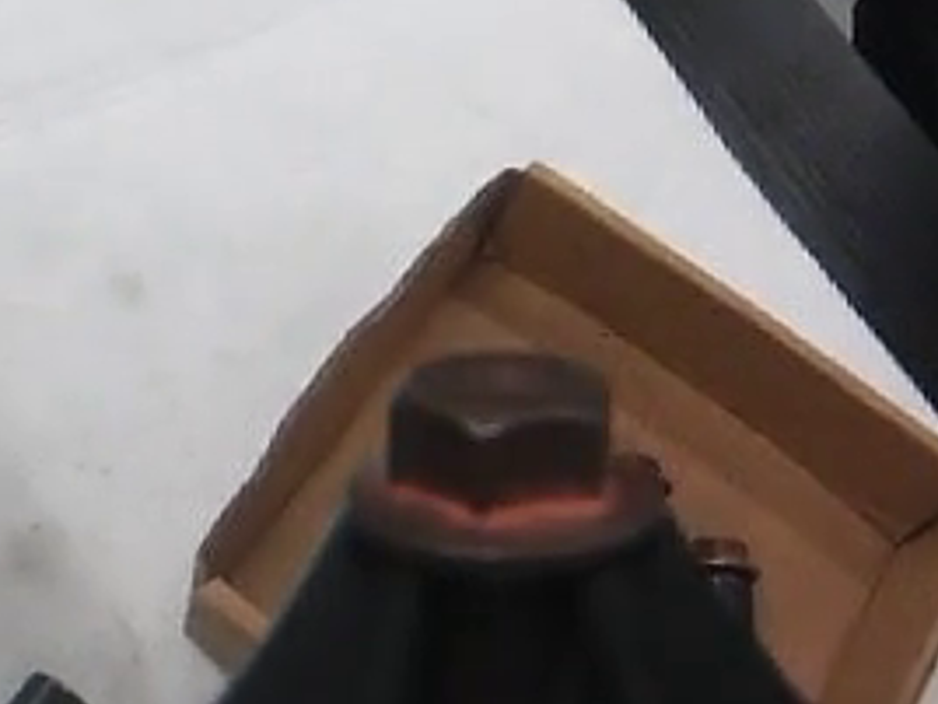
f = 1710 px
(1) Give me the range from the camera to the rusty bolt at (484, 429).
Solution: 103 mm
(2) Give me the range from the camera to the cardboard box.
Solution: 485 mm
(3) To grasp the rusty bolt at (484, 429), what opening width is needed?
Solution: 14 mm
